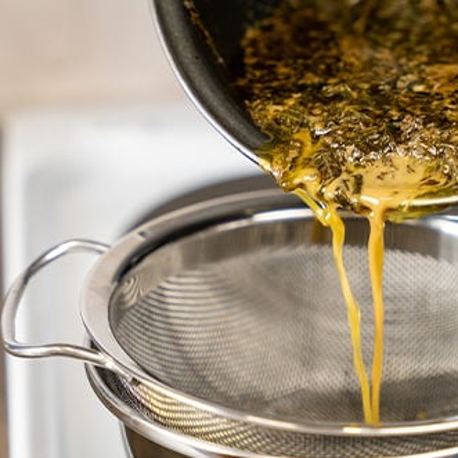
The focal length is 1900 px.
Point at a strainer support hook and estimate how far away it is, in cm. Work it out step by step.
Position in the image: (17, 300)
Edges: (40, 356), (56, 245)
Size in the image = sqrt((56 - 40)**2 + (356 - 245)**2) = 112 px
Actual size ~ 3.8 cm
Depth = focal length * actual size / size in the image = 1900 * 3.8 / 112 = 64.5 cm
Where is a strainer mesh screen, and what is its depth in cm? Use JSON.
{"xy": [307, 341], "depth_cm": 79.9}
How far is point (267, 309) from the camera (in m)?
0.798
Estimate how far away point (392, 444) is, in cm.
61.1
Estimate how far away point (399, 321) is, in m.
0.802
